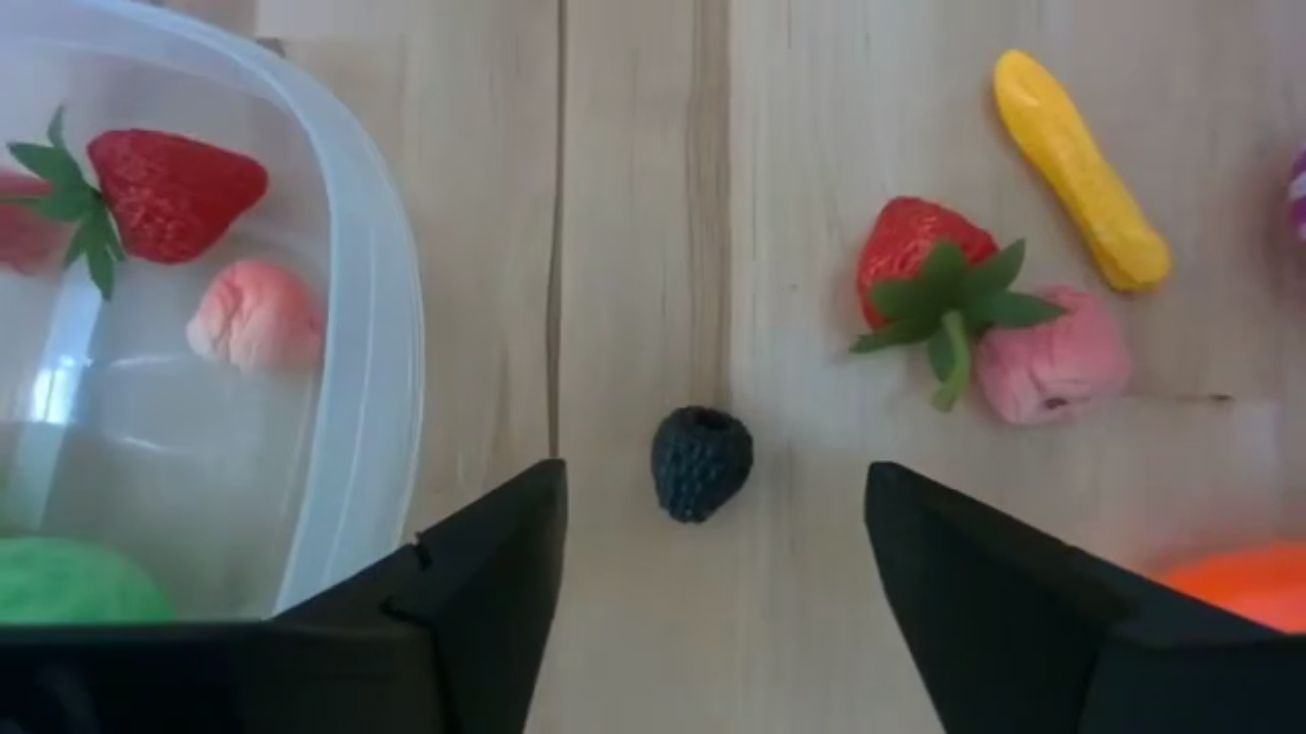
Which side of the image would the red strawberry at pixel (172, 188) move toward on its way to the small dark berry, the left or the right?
right
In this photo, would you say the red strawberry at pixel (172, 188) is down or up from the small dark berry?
up
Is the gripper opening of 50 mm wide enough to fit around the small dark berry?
yep
